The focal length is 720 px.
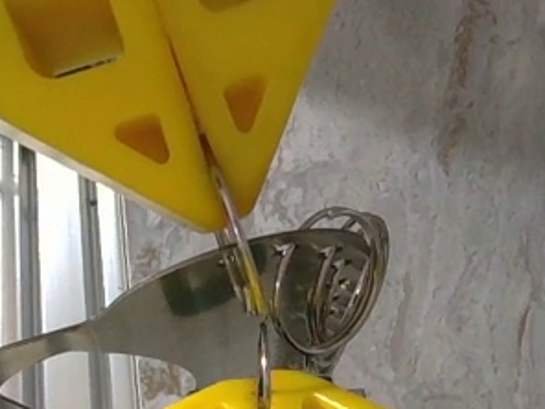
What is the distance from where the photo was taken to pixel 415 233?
0.361 metres

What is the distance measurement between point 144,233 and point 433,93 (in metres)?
0.172

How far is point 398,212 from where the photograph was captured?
365mm

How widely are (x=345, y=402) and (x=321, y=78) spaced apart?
0.321 m

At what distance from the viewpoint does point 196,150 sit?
0.263 feet

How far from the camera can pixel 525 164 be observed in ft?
1.239

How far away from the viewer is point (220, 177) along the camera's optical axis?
0.267 feet

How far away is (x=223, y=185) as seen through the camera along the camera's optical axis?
82 mm

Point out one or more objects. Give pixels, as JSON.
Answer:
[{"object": "keyring", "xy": [243, 257]}]

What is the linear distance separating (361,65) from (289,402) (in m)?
0.329

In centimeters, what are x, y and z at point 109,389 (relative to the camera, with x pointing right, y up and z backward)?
(-7.3, -8.2, -32.5)

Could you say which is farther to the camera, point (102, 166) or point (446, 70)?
point (446, 70)

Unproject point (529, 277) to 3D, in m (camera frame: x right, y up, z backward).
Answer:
(0.124, -0.035, -0.355)

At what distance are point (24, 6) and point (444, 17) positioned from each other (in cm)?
36.9

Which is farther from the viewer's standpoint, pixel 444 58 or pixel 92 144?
pixel 444 58

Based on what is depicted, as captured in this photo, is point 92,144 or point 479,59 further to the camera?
point 479,59

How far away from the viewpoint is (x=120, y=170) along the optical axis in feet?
0.258

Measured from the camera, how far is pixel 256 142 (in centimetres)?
8.3
